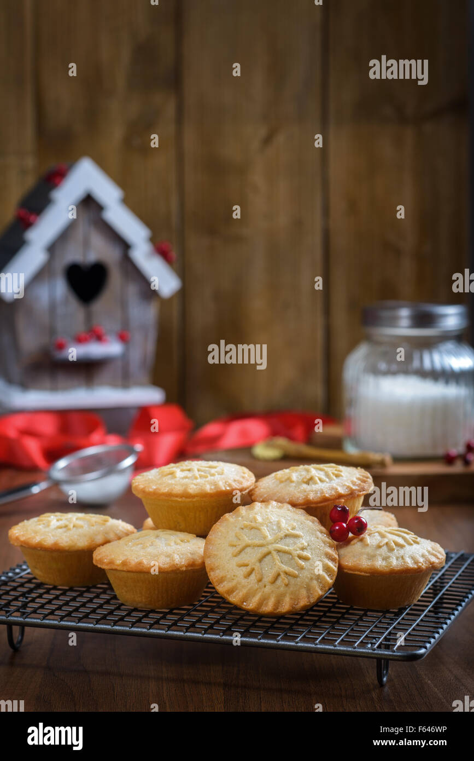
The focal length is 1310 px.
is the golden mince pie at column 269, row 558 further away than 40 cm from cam yes
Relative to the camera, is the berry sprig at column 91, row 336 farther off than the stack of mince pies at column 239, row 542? yes
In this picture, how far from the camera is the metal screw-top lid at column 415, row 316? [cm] about 98.3 cm
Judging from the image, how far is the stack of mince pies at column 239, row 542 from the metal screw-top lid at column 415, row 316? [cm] about 39.7 cm
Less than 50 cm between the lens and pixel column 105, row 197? no
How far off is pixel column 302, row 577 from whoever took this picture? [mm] about 618 mm
